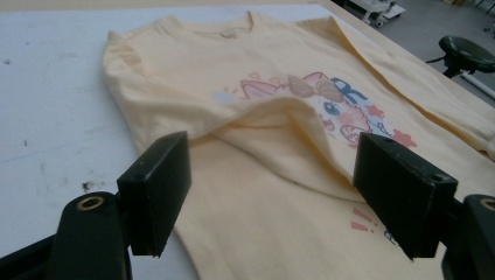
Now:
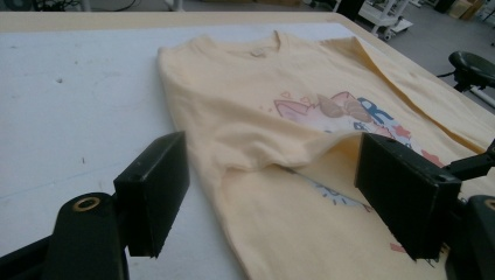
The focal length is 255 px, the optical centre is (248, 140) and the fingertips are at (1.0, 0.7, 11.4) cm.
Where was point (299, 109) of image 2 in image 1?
[267, 89]
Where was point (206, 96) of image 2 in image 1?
[166, 77]
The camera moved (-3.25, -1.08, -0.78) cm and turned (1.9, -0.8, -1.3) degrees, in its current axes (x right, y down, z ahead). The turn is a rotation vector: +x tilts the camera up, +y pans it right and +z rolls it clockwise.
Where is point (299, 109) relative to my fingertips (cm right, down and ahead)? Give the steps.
Match in image 1: (267, 89)
Lens distortion: small
Corrected for the turn = (267, 89) rotated by (-1.9, 0.8, 1.3) degrees = (272, 98)
Disparity in x = 272 - 299 = -27 px
Pixels from centre = 272 - 248 = 24 px
Depth = (focal length × move right - pixels from centre × move ahead) / disparity = (255 × (-3.25) - 24 × (-0.78)) / (-27) = (-828.75 - (-18.72)) / (-27) = -810.03 / (-27) = 30.0 cm
Right of the camera = (x - centre x) × depth / focal length = (299 - 248) × 30.0 / 255 = 6.0 cm
Down from the camera = (y - centre y) × depth / focal length = (109 - 140) × 30.0 / 255 = -3.6 cm
Offset = (right, down, depth) - fingertips = (6.0, -3.6, 30.0) - (1.0, 0.7, 11.4) = (5.0, -4.3, 18.6) cm
Would the fingertips close on that exact spot? no
